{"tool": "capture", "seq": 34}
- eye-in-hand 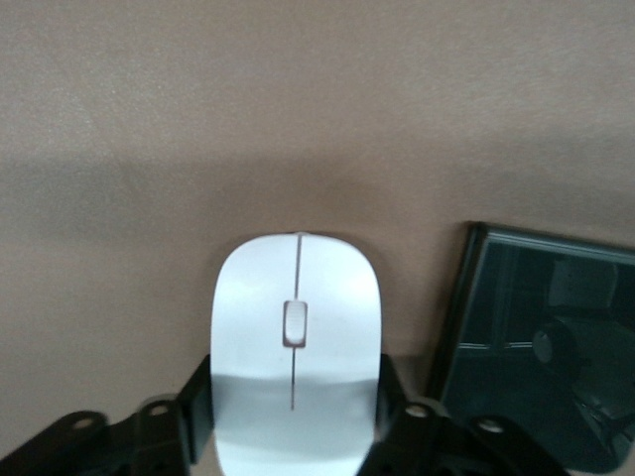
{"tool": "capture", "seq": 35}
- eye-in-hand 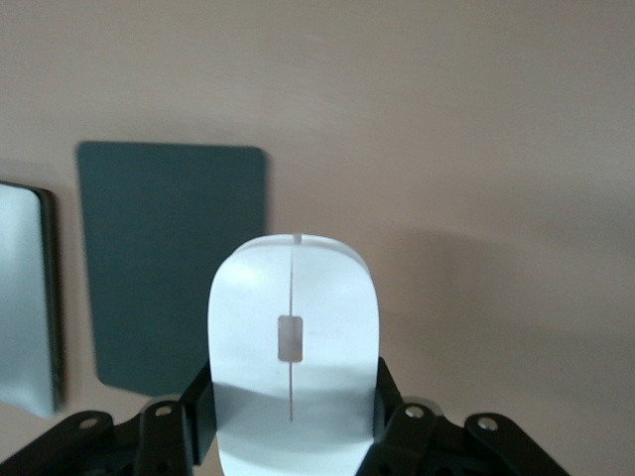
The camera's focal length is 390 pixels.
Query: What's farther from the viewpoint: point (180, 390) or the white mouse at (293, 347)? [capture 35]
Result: point (180, 390)
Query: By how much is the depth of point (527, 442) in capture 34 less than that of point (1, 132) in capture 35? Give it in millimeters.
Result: 209
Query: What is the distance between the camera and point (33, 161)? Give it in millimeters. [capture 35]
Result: 305
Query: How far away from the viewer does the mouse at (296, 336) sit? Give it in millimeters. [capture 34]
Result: 129
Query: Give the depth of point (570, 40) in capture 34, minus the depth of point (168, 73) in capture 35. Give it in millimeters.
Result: -140
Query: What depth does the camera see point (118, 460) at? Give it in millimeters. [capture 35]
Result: 103
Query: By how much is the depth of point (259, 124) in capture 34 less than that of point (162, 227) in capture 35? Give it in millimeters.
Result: 151
